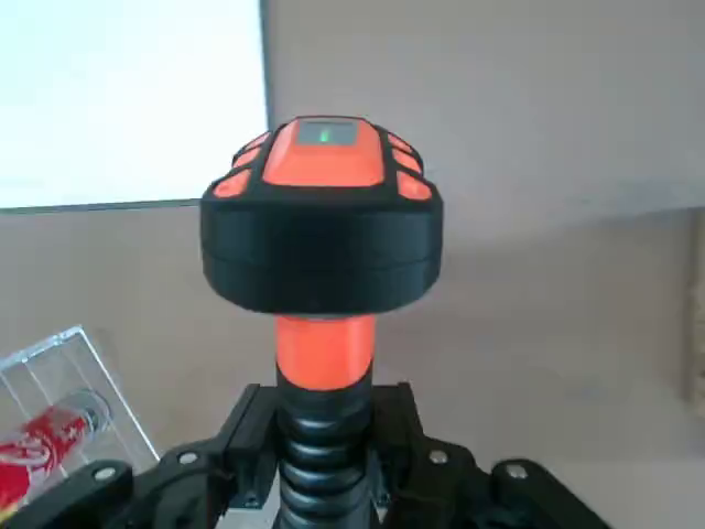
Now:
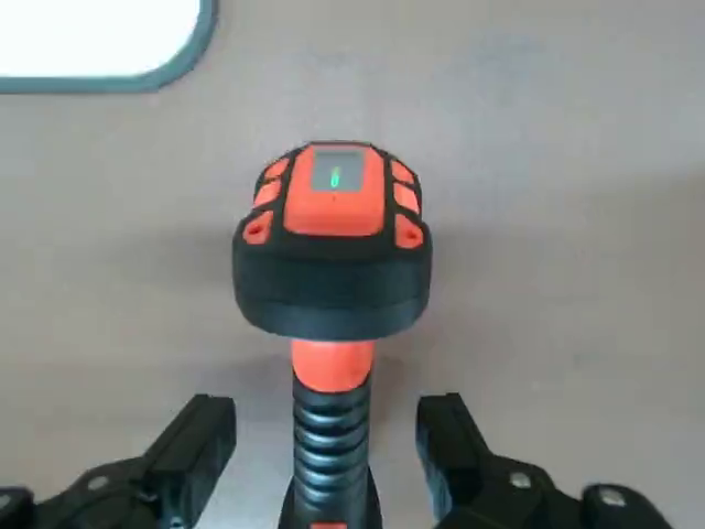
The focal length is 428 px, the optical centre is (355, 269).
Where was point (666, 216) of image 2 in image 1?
[523, 254]
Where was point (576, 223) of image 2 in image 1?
[471, 259]
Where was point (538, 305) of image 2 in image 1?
[454, 305]
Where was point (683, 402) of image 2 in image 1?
[544, 360]
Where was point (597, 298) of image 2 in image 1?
[487, 300]
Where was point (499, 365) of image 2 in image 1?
[434, 340]
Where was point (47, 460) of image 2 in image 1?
[188, 397]
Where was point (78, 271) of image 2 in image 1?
[206, 293]
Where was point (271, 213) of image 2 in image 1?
moved
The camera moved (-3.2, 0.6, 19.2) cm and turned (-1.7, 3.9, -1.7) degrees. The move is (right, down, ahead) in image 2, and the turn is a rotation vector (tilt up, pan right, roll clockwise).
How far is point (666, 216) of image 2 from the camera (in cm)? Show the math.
Same point in image 1: (523, 254)
Lens distortion: small
Without the rotation = (523, 254) rotated by (1.7, -3.9, 1.7) degrees = (491, 246)
Disparity in x = 491 - 666 = -175 px
Pixels from centre = 491 - 355 = 136 px
Depth = (focal length * move right - pixels from centre * move ahead) / disparity = (428 * (-3.2) - 136 * 19.2) / (-175) = (-1369.6 - 2611.2) / (-175) = -3980.8 / (-175) = 22.7 cm
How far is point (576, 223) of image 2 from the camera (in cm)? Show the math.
Same point in image 1: (471, 259)
Lens distortion: small
Without the rotation = (471, 259) rotated by (1.7, -3.9, 1.7) degrees = (441, 250)
Disparity in x = 441 - 576 = -135 px
Pixels from centre = 441 - 355 = 86 px
Depth = (focal length * move right - pixels from centre * move ahead) / disparity = (428 * (-3.2) - 86 * 19.2) / (-135) = (-1369.6 - 1651.2) / (-135) = -3020.8 / (-135) = 22.4 cm
